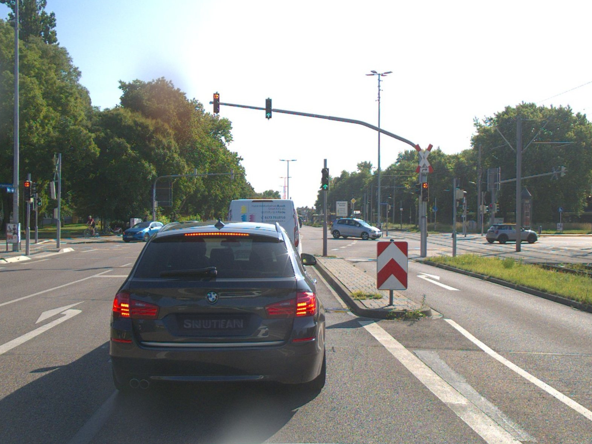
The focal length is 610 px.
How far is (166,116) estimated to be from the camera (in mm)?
61571

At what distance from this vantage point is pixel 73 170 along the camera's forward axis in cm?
5670

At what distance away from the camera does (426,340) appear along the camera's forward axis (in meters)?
7.88

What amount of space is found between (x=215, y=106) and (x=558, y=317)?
19.3m

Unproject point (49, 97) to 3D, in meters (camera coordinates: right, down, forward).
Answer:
(-21.31, -10.24, 51.80)

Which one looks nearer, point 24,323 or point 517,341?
point 517,341

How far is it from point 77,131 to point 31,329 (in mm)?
46679

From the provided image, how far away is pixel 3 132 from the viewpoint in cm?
4821

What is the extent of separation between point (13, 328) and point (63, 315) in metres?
1.10

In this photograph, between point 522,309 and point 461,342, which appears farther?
point 522,309

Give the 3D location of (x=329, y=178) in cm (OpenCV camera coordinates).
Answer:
(127, -156, 2301)

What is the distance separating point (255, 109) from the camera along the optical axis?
26765 millimetres

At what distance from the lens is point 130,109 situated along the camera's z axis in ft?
211

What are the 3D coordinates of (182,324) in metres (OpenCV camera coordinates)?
(-0.83, 0.71, 4.39)

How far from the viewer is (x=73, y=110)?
5189cm

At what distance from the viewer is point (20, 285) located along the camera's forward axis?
1457 cm

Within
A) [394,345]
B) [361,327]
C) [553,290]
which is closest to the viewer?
[394,345]

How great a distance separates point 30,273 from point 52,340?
11144 millimetres

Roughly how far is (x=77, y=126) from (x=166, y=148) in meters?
9.29

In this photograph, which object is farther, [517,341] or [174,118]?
[174,118]

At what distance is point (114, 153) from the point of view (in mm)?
55303

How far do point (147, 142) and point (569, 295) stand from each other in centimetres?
5004

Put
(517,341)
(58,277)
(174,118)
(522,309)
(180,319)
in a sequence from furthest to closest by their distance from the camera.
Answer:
(174,118)
(58,277)
(522,309)
(517,341)
(180,319)
